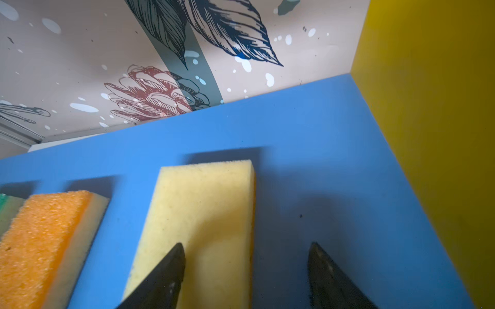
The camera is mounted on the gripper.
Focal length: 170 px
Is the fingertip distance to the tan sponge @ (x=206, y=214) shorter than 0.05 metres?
yes

